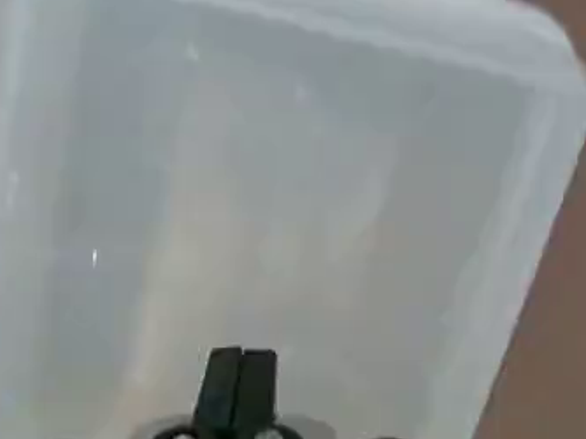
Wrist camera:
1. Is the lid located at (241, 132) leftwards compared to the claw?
Yes.
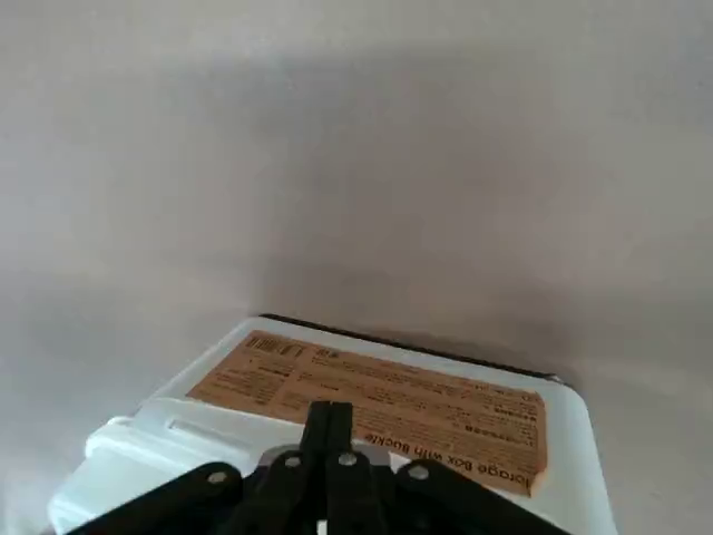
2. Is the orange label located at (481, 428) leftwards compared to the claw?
No.
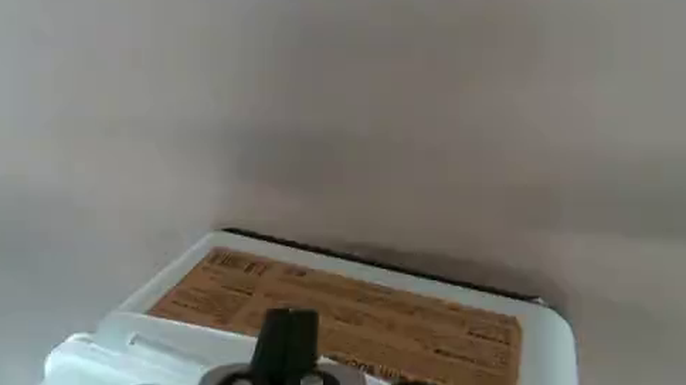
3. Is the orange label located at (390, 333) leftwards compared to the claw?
No.
